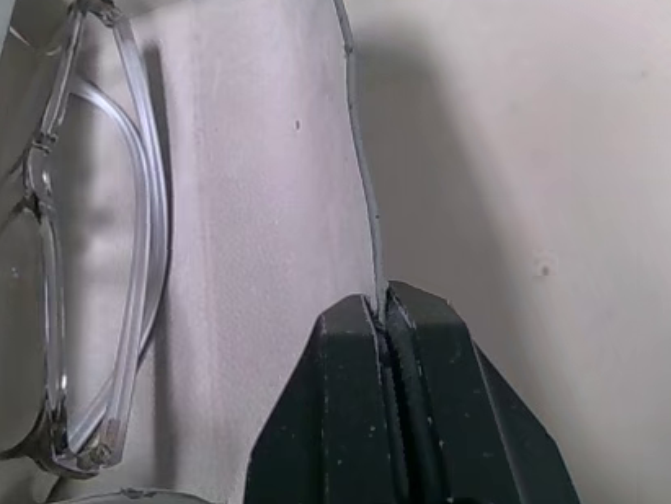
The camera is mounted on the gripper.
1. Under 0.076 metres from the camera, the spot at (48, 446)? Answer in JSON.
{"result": false}
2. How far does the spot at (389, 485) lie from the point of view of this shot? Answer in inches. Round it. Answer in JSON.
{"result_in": 2}
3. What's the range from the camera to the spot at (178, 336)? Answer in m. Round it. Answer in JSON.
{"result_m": 0.14}
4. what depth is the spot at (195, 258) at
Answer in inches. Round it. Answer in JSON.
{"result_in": 6}
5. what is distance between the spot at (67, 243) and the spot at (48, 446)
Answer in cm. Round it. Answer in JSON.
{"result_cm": 5}
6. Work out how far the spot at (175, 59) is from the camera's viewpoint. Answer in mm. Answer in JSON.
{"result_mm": 185}
